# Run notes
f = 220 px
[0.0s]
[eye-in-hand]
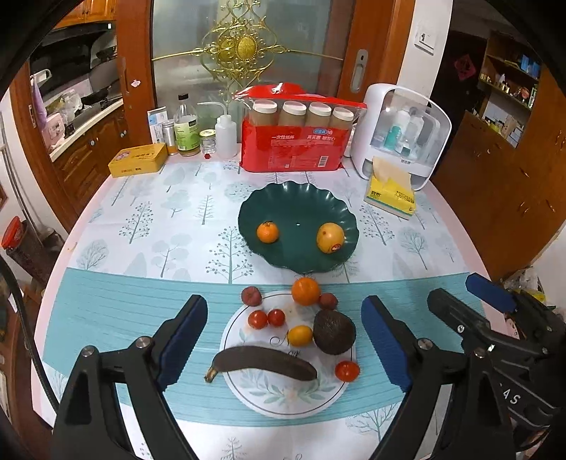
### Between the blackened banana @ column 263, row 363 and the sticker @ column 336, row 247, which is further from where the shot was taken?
the sticker

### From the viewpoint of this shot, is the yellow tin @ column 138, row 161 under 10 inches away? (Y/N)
N

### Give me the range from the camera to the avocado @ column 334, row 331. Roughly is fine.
around 10 inches

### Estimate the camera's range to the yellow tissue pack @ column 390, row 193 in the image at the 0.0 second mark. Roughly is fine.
around 19 inches

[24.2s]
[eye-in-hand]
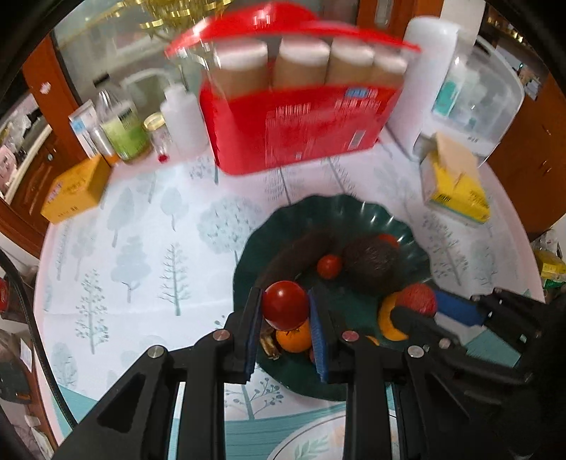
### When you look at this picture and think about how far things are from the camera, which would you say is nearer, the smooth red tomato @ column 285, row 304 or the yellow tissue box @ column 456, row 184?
the smooth red tomato

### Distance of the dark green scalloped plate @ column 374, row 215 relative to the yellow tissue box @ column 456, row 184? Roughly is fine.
around 6 inches

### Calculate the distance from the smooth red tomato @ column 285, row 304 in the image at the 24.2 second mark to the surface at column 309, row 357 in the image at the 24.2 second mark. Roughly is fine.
around 5 inches

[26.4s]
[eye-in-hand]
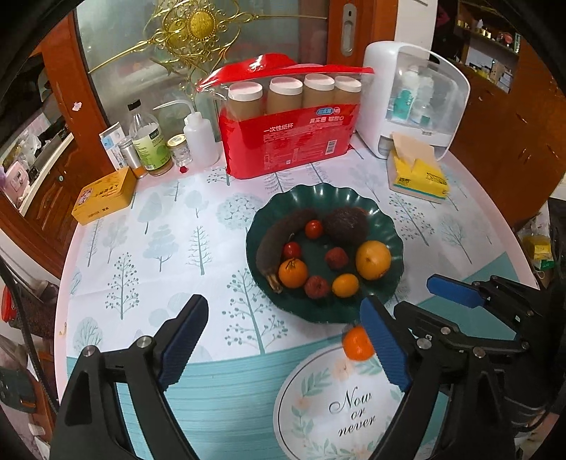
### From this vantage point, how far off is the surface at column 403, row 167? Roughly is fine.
around 15 inches

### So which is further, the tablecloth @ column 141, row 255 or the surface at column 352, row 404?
the tablecloth @ column 141, row 255

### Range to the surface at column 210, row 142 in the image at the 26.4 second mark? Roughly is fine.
around 17 inches

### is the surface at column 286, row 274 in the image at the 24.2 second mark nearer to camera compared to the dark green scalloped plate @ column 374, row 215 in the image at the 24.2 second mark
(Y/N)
Y

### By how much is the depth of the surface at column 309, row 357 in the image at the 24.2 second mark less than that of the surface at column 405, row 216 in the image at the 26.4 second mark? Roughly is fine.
7 inches

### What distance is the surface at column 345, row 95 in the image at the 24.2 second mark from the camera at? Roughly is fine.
around 8 inches

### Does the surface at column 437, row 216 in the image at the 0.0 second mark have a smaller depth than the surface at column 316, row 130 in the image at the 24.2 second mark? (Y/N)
N

